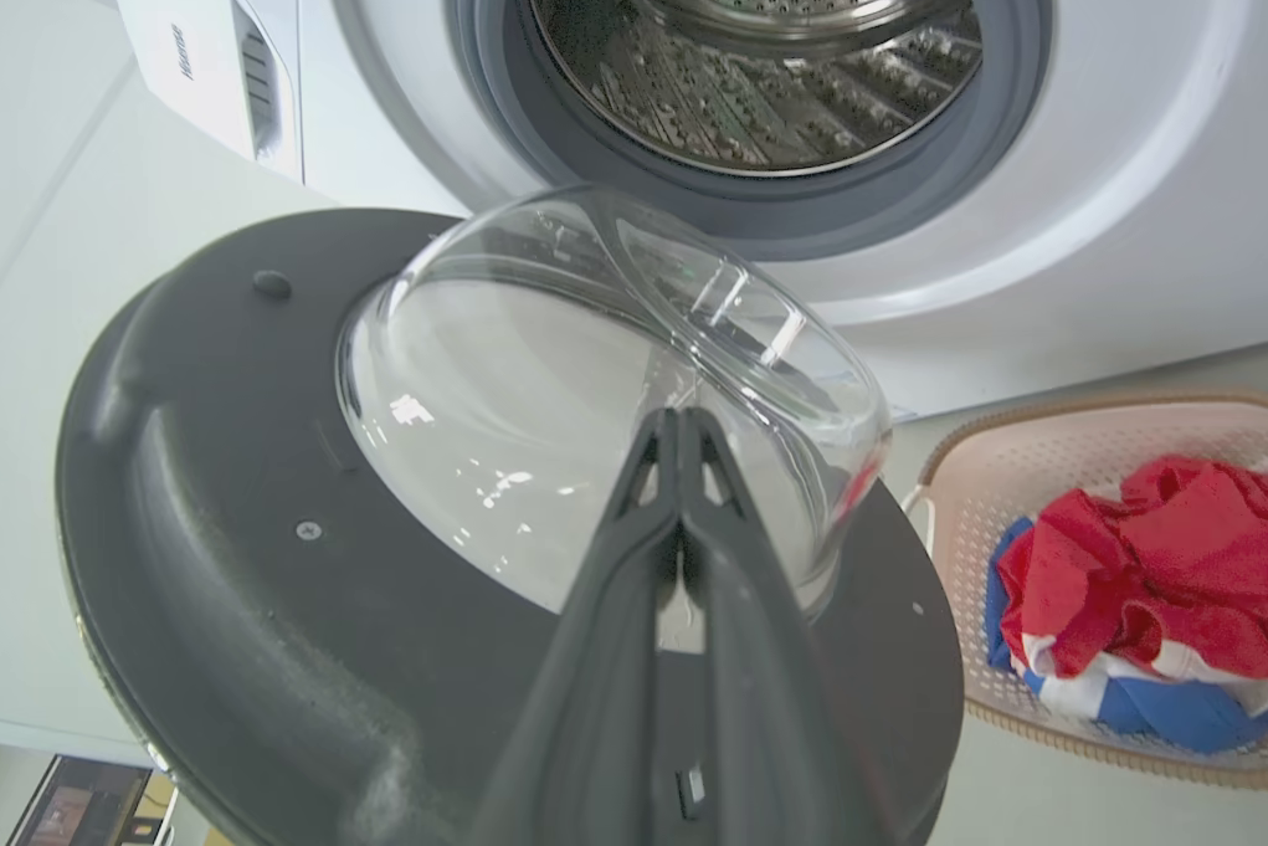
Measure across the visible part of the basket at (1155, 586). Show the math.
Actual span: about 24.6 cm
Endpoints: (1128, 394), (1182, 778)
Span in the image = sqrt((1182 - 1128)^2 + (778 - 394)^2) = 388 px
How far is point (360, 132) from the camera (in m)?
0.436
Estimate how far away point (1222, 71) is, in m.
0.271
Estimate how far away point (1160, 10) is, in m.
0.262
